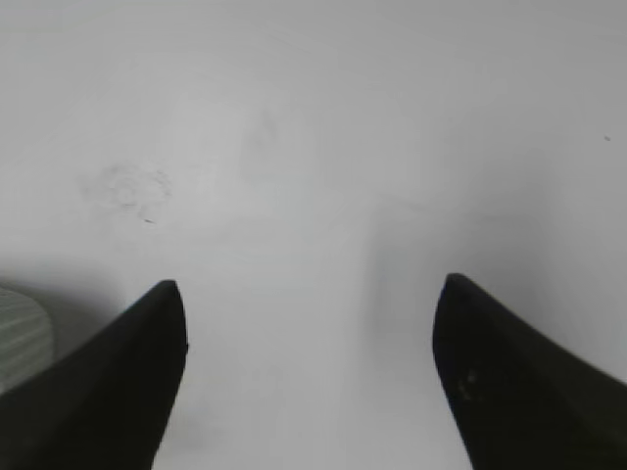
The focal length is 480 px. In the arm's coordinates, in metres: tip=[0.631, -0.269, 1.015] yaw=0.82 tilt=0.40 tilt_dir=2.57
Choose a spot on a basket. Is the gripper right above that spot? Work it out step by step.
Basket: pixel (20, 334)
Going straight down, the gripper lands at: (327, 241)
Gap right in the image ≈ -0.211 m
Gap up in the image ≈ -0.063 m
Image right, in the arm's axes = (cos(yaw), sin(yaw)) = (cos(0.82), sin(0.82)) = (0.682, 0.731)
Image up, in the arm's axes = (-sin(yaw), cos(yaw)) = (-0.731, 0.682)
Move = gap right × image right + gap up × image up = -0.211 × (0.682, 0.731) + (-0.063) × (-0.731, 0.682) = (-0.098, -0.197) m
New position = tip + move = (0.631, -0.269) + (-0.098, -0.197) = (0.533, -0.466) m
Length of the move = √((-0.098)² + (-0.197)²) = 0.220 m
Lined up (within 0.02 m)? 0.220 ≥ 0.02, so no
